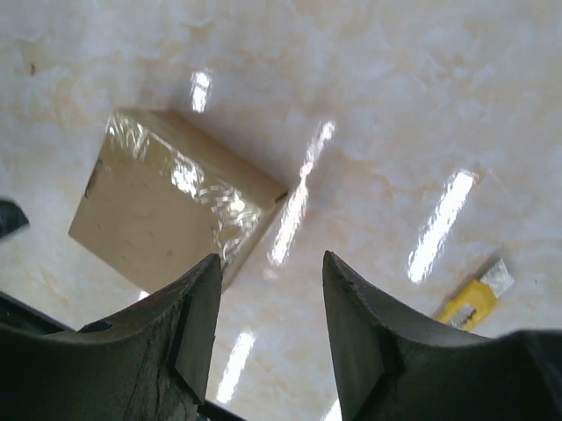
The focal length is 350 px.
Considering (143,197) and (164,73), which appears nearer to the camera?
(143,197)

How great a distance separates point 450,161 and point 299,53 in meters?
0.125

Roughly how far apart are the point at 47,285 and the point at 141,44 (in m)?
0.252

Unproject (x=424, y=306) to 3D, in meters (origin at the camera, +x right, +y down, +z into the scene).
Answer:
(0.107, 0.070, 0.255)

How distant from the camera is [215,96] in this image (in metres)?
0.254

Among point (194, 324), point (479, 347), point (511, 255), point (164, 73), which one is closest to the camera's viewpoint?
point (479, 347)

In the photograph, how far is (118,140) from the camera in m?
0.213

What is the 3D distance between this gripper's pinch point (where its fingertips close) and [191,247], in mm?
88

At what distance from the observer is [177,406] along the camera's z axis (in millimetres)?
84

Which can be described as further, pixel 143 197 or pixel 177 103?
pixel 177 103

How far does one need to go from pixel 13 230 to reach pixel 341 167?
214 millimetres

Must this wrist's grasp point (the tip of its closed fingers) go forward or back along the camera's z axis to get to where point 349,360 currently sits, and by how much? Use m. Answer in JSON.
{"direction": "back", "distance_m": 0.057}

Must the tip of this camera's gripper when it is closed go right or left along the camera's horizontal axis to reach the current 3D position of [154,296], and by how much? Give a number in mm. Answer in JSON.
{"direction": "left", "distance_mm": 31}

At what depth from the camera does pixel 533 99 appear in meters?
0.208

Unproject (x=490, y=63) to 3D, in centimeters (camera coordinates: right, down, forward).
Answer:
(12.9, -9.2, 20.9)

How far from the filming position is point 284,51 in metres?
0.235

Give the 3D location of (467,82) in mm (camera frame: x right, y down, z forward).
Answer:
(117, -83, 214)

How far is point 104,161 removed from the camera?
0.719 ft

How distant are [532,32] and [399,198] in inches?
4.82

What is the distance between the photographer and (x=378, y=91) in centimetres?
22.7

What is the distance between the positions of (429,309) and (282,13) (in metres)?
0.235

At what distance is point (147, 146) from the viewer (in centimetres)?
20.9

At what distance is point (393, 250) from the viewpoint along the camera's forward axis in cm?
25.1

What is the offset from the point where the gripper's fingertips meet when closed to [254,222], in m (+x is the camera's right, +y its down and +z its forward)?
(-0.012, -0.015, 0.056)

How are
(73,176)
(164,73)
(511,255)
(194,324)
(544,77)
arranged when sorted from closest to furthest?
(194,324) → (544,77) → (511,255) → (164,73) → (73,176)

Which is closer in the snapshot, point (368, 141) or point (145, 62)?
point (368, 141)

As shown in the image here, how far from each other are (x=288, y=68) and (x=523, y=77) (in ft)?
0.481
